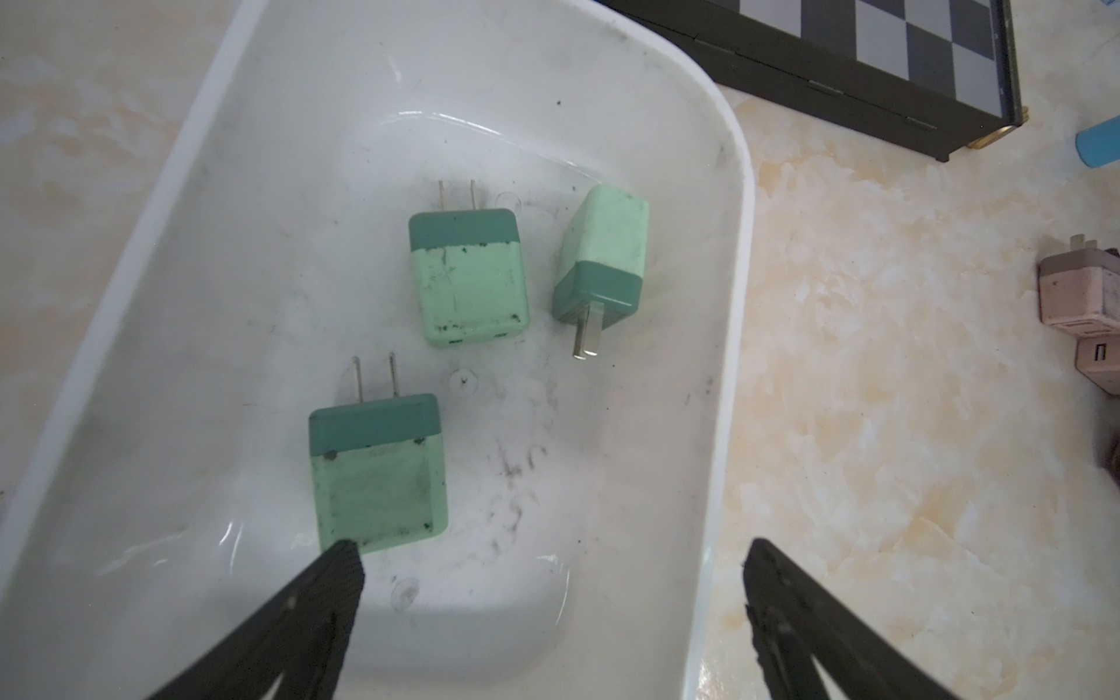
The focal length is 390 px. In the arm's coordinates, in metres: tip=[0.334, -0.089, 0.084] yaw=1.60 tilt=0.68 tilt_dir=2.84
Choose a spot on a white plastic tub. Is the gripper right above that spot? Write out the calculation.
White plastic tub: at (737, 243)
Where the gripper would land: (513, 503)
Error right in the picture ≈ 0.065 m
Error up in the picture ≈ 0.087 m
Picture right, in the arm's axes = (cos(yaw), sin(yaw)) = (cos(1.60), sin(1.60)) = (-0.029, 1.000)
Picture up, in the arm's axes = (-sin(yaw), cos(yaw)) = (-1.000, -0.029)
Move = error right × picture right + error up × picture up = 0.065 × (-0.029, 1.000) + 0.087 × (-1.000, -0.029) = (-0.089, 0.062) m
Target = tip + move = (0.334, -0.089) + (-0.089, 0.062) = (0.245, -0.027) m
Length of the move = √((-0.089)² + 0.062²) = 0.108 m
Lined up (within 0.02 m)? 0.108 ≥ 0.02, so no
